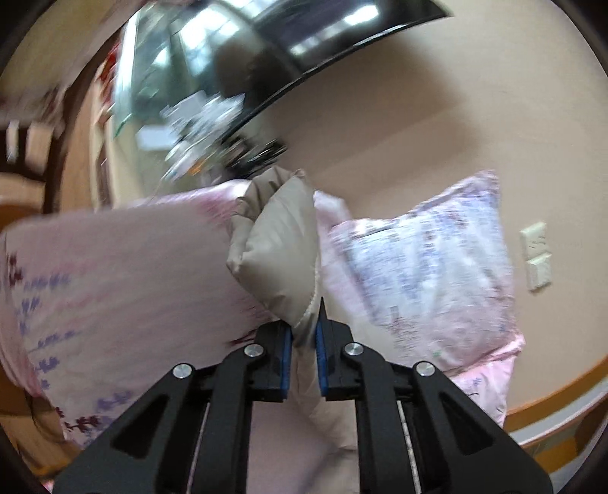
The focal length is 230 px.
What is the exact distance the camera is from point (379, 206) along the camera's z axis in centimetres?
58.9

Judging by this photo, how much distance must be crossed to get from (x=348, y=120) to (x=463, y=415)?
2.169ft

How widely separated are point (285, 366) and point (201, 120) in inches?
23.20

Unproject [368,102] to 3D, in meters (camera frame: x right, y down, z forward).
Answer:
(0.176, -0.393, 0.523)

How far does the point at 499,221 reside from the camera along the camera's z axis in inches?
15.93

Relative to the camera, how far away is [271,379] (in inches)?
2.63

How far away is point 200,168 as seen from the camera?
534mm

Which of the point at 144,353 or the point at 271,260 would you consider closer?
the point at 271,260

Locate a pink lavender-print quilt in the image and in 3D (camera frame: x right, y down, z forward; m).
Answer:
[114,289], at (-0.130, 0.029, 0.120)

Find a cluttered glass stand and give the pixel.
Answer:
(182, 125)

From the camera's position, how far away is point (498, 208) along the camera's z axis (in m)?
0.422

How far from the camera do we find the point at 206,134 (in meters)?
0.505

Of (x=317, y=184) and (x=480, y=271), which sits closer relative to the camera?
(x=480, y=271)

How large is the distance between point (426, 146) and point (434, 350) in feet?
1.648

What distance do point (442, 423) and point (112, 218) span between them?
213 mm

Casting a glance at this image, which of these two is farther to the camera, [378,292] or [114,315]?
[378,292]

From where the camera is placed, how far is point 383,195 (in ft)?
1.894

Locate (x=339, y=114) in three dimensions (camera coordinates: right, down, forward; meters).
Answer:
(0.101, -0.368, 0.568)

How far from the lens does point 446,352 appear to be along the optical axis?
44.1 centimetres
